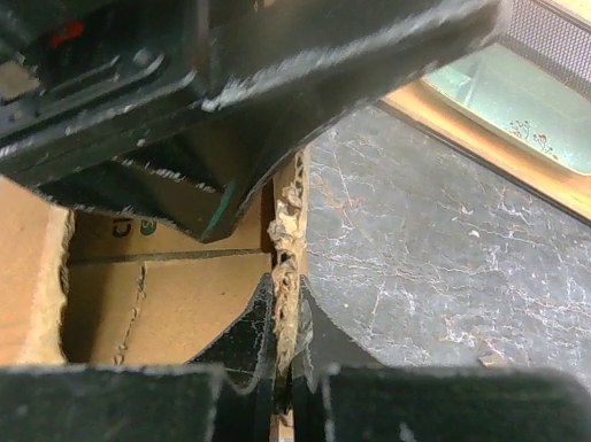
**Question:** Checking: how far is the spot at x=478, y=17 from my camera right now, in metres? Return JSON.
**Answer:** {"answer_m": 0.070}

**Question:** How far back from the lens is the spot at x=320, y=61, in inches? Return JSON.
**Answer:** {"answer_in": 3.0}

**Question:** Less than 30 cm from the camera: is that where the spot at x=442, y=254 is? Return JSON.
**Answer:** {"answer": false}

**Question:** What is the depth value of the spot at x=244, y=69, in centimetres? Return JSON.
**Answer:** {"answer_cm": 8.0}

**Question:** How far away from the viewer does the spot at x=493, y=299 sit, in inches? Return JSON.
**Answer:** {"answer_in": 15.2}

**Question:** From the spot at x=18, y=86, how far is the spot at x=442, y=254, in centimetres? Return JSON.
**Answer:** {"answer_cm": 36.1}

